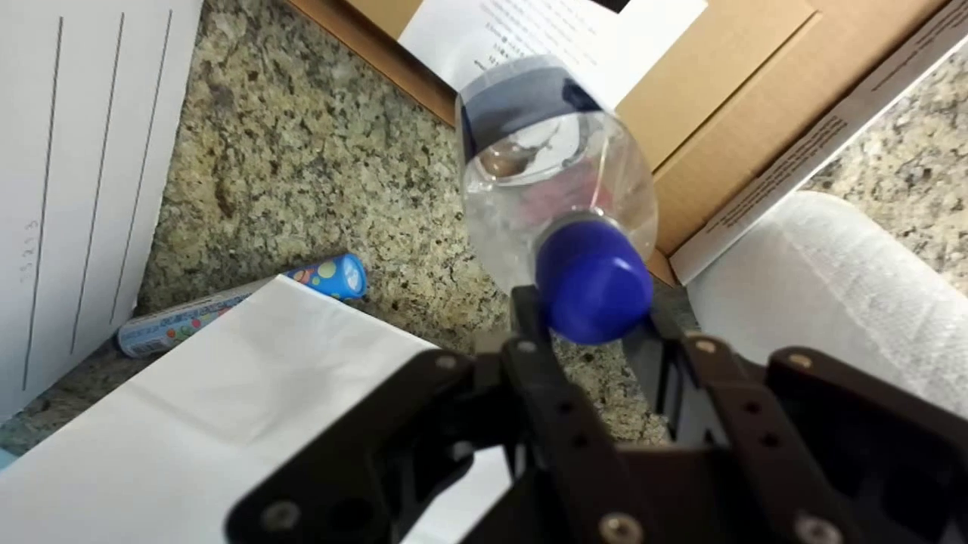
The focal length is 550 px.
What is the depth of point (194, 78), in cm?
39.0
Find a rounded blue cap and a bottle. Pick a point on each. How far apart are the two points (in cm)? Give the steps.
Rounded blue cap: pixel (593, 278), depth ≈ 14.8 cm
Bottle: pixel (556, 178), depth ≈ 18.5 cm
Gap in the image plane ≈ 3.3 cm
Depth gap = 18.5 - 14.8 = 3.7 cm
Straight-line distance = sqrt(gap in the image plane^2 + depth gap^2) = sqrt(3.3^2 + 3.7^2) = 5.0 cm
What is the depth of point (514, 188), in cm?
19.1
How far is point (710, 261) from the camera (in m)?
0.372
